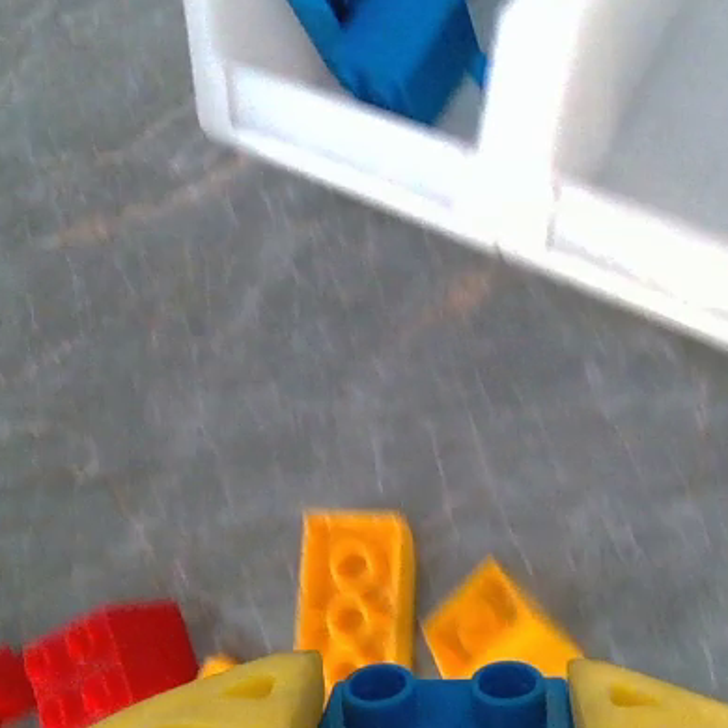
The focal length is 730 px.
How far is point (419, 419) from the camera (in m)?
0.251
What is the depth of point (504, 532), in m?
0.236
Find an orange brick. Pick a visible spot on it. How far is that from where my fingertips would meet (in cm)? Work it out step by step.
Where the fingertips would meet: at (453, 693), depth: about 9.3 cm
Orange brick: at (357, 555), depth: about 22.6 cm
Ahead = object depth - fingertip depth = 22.6 - 9.3 = 13.3 cm
Right of the fingertips: about -2.9 cm
Down from the fingertips: about 0.7 cm
Total distance = sqrt(ahead^2 + right^2 + down^2) = sqrt(13.3^2 + (-2.9)^2 + 0.7^2) = 13.6 cm
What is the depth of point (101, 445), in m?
0.278
